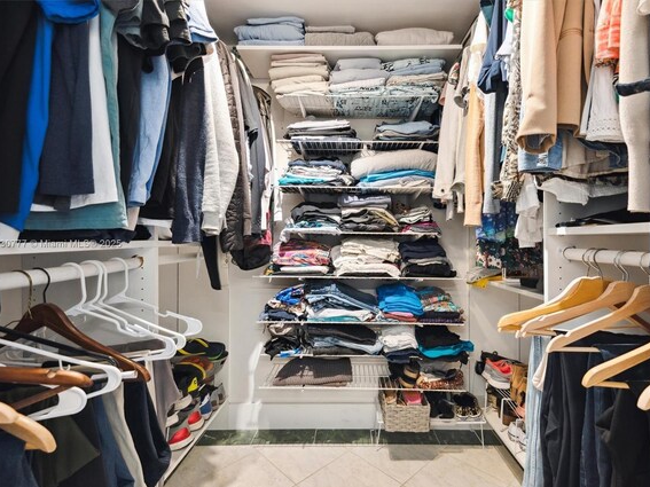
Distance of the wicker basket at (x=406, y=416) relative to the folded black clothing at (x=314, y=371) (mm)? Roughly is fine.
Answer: 437 millimeters
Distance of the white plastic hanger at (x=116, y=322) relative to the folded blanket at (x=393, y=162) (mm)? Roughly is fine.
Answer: 1216 millimeters
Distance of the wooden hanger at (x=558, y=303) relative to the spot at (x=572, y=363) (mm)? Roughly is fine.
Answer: 160 millimeters
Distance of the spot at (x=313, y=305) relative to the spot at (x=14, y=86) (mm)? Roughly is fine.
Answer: 1235 millimeters
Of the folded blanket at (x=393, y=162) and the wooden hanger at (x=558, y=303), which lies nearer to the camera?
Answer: The wooden hanger
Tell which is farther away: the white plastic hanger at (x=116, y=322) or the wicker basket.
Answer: The wicker basket
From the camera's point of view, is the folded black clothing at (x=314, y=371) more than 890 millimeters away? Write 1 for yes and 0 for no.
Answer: 1
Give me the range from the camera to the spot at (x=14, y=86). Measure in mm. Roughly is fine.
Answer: 715 millimeters
